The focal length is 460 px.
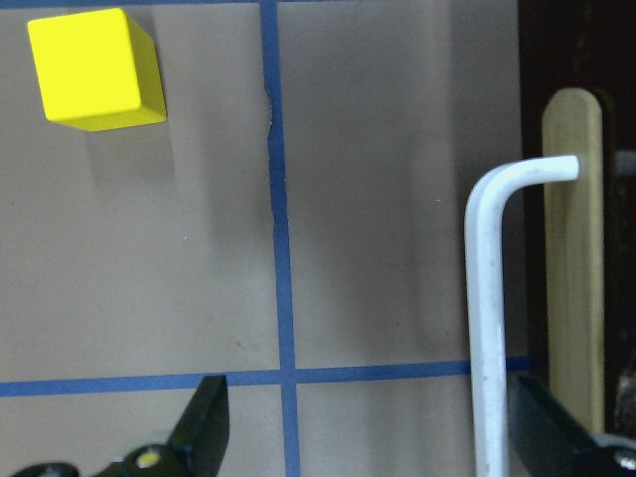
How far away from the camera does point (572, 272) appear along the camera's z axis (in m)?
0.160

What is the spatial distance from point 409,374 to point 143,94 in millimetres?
235

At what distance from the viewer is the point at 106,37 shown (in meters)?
0.230

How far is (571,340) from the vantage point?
165mm

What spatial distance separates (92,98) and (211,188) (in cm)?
8.3

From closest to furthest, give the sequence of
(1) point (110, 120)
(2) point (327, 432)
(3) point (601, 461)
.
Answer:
1. (3) point (601, 461)
2. (1) point (110, 120)
3. (2) point (327, 432)

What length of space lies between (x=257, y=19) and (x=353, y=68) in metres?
0.064

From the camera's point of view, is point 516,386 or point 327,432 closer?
point 516,386

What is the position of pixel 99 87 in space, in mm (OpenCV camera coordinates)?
(-112, -77, 233)

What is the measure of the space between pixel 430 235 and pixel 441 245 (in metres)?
0.010

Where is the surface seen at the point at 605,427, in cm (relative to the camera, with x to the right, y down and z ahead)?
(9.4, 6.2, 15.1)

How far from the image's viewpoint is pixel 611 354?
0.480 ft

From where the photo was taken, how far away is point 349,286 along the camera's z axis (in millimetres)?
300

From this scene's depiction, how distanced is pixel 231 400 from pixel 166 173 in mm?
154

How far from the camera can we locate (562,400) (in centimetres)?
17.5

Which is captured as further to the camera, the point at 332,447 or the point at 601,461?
the point at 332,447

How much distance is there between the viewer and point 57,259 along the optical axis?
290 millimetres

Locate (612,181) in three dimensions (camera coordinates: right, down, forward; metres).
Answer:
(0.088, -0.018, 0.139)

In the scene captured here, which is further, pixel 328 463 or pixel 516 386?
pixel 328 463

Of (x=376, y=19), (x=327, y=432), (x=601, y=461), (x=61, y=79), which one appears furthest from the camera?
(x=327, y=432)

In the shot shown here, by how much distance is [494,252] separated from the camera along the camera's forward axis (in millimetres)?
143

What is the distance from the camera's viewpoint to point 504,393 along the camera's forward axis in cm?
15.1

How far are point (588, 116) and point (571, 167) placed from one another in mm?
16
